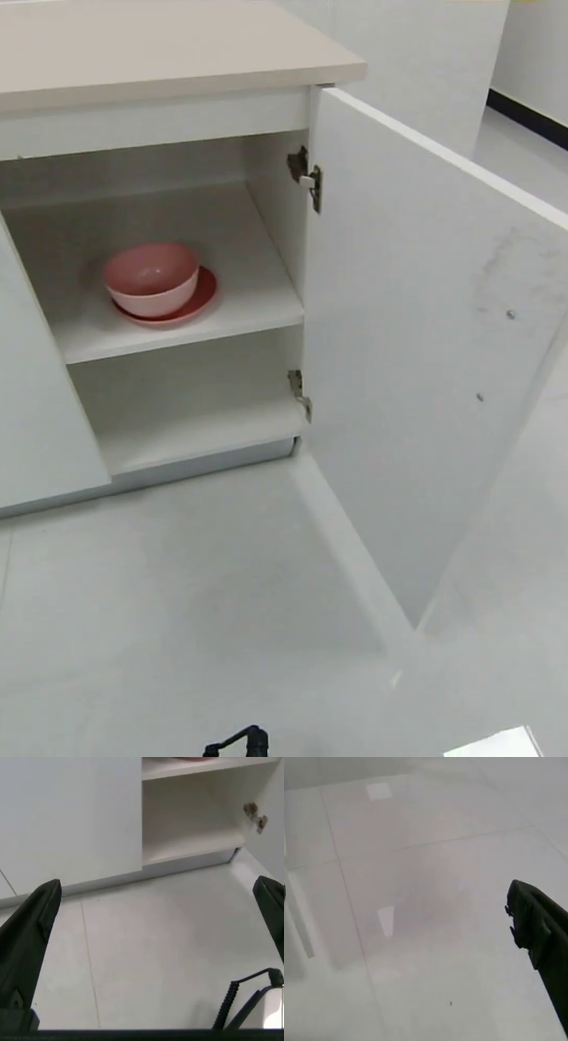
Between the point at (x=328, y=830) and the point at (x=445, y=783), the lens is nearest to the point at (x=328, y=830).
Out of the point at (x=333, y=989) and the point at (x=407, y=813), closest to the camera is the point at (x=333, y=989).
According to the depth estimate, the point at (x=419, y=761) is 138.2 centimeters from the camera.
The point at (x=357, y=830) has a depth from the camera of 105.7 centimeters.
